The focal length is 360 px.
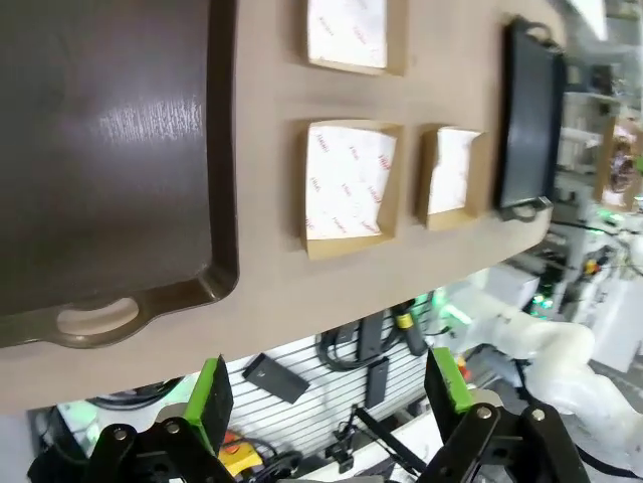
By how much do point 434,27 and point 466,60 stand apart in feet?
0.282

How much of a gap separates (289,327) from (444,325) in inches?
23.07

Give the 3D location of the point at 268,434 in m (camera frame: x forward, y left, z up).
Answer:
(0.692, 0.109, -0.394)

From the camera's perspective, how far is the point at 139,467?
0.079 meters

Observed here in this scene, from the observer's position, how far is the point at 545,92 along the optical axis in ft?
2.043

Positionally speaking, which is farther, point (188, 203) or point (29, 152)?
point (188, 203)

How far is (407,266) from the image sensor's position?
52.5 cm

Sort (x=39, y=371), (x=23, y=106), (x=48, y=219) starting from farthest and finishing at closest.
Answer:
1. (x=39, y=371)
2. (x=48, y=219)
3. (x=23, y=106)

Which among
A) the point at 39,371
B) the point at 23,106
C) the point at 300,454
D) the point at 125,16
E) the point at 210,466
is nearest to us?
the point at 210,466

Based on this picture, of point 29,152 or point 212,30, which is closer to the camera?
point 29,152

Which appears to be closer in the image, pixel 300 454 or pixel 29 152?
pixel 29 152

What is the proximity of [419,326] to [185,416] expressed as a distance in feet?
2.570

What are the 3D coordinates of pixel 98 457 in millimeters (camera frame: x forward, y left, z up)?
(71, 58, -55)

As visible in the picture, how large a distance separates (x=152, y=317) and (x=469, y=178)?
0.497 meters

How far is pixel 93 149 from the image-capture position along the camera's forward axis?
0.824 ft

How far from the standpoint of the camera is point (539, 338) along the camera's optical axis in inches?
28.42

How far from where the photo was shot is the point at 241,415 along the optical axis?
62.8cm

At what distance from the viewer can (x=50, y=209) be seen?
0.244 m

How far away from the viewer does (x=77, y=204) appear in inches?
10.13

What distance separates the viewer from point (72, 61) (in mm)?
215

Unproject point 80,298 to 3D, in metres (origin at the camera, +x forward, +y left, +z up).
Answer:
(0.282, 0.221, -0.048)

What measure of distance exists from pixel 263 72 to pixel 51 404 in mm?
409

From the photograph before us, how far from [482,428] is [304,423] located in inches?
29.73
